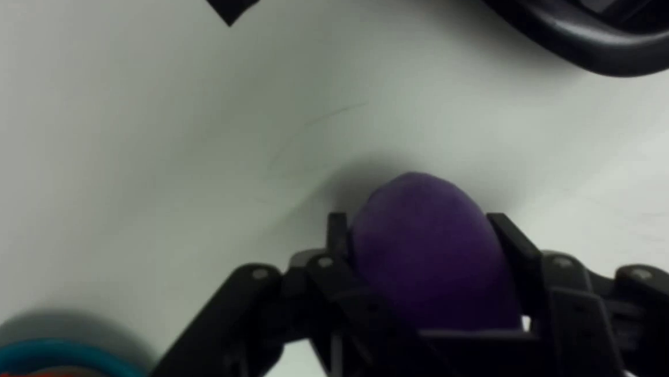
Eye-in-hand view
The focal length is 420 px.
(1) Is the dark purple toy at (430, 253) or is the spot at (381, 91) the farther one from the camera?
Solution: The spot at (381, 91)
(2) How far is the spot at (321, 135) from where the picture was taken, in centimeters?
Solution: 17.2cm
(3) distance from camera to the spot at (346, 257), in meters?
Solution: 0.134m
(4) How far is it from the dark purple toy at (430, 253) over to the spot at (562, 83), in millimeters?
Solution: 92mm
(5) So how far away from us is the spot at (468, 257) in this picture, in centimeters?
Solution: 13.2cm
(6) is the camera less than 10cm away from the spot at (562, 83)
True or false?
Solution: False
